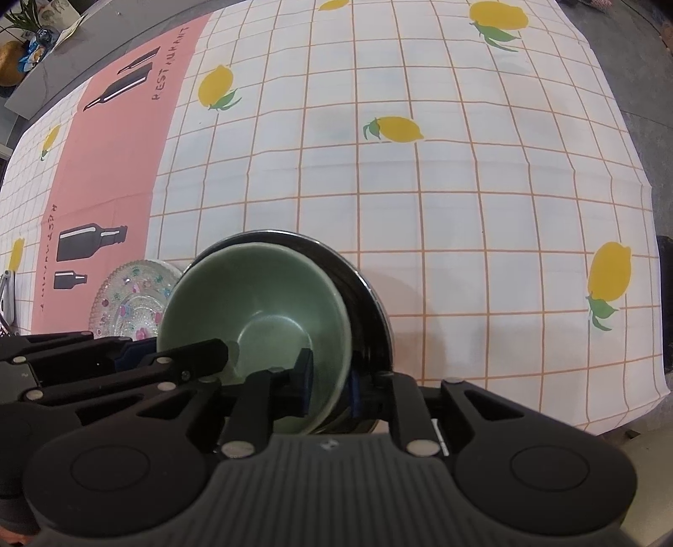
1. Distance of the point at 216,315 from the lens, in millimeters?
~150 mm.
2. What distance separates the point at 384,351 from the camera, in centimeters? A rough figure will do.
~12 cm.
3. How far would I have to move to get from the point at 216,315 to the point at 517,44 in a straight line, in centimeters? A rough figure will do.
~40 cm.
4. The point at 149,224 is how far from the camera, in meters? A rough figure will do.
~0.29 m.
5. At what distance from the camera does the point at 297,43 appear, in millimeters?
~283 mm.
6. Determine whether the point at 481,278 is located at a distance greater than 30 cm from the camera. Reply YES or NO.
NO.
